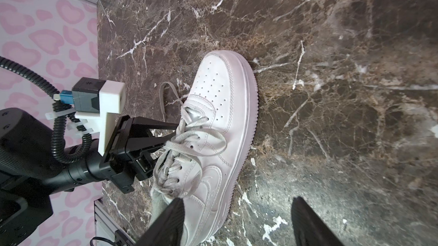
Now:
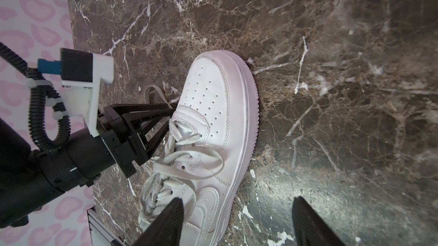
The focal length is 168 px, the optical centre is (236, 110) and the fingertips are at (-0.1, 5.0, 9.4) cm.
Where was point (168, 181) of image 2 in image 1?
[178, 157]
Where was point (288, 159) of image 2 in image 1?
[285, 147]
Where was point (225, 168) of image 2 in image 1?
[228, 149]
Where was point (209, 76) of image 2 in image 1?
[216, 69]
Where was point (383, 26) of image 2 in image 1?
[367, 32]
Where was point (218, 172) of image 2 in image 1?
[222, 152]
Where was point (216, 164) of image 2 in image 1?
[220, 145]
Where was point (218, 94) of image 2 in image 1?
[223, 84]
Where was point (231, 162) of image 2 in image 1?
[233, 145]
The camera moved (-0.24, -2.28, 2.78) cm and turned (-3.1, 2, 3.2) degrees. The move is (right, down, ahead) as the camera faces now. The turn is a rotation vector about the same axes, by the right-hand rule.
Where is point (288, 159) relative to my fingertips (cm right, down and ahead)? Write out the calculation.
Match in image 1: (285, 147)
Lens distortion: small
Corrected for the turn = (285, 147) rotated by (3.1, -2, -3.2) degrees = (280, 135)
Disparity in y = 135 - 159 = -24 px
Pixels from centre = 135 - 110 = 25 px
Depth = (focal length * move down - pixels from centre * move ahead) / disparity = (168 * (-2.28) - 25 * 2.78) / (-24) = (-383.04 - 69.5) / (-24) = -452.54 / (-24) = 18.9 cm
Right of the camera ~ 5.7 cm
Down from the camera ~ 5.1 cm
From the fingertips = (right, down, depth) - fingertips = (5.7, 5.1, 18.9) - (-0.1, 5.0, 9.4) = (5.8, 0.1, 9.5) cm
If I closed now, would that point be between the fingertips? no
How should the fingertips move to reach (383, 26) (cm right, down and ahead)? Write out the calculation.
Match in image 1: (367, 32)
Lens distortion: small
Corrected for the turn = (367, 32) rotated by (3.1, -2, -3.2) degrees = (357, 16)
Disparity in x = 357 - 383 = -26 px
Pixels from centre = 357 - 236 = 121 px
Depth = (focal length * move right - pixels from centre * move ahead) / disparity = (168 * (-0.24) - 121 * 2.78) / (-26) = (-40.32 - 336.38) / (-26) = -376.7 / (-26) = 14.5 cm
Right of the camera ~ 12.7 cm
Down from the camera ~ -6.9 cm
From the fingertips = (right, down, depth) - fingertips = (12.7, -6.9, 14.5) - (-0.1, 5.0, 9.4) = (12.8, -11.9, 5.1) cm
If I closed now, would that point be between the fingertips? no
